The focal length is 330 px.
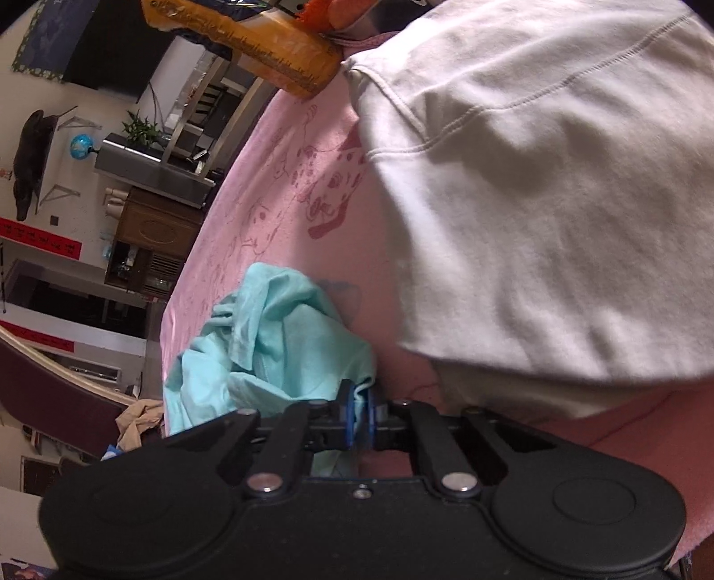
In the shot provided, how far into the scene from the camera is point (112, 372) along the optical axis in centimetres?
319.5

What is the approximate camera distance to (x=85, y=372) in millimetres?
2992

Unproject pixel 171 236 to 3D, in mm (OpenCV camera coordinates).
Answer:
(-1419, -526, 2111)

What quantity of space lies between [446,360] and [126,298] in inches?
184.20

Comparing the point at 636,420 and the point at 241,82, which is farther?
the point at 241,82

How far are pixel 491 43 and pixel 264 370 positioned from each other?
0.709 ft

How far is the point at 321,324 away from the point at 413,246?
7.6cm

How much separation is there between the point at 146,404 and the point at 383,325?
0.61 m

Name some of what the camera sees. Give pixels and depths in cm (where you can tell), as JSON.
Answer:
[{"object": "teal garment", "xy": [277, 343]}, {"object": "folded off-white garment", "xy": [535, 200], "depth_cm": 9.4}]

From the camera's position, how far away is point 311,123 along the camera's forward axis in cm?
33.2

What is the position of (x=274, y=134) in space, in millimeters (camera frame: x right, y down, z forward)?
(-129, -247, 416)

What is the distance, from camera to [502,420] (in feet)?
0.28

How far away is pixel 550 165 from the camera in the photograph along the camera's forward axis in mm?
89

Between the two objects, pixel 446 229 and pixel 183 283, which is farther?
pixel 183 283

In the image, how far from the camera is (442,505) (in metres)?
0.05

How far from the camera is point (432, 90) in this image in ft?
0.41

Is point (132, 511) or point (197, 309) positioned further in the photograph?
point (197, 309)

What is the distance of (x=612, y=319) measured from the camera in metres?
0.07
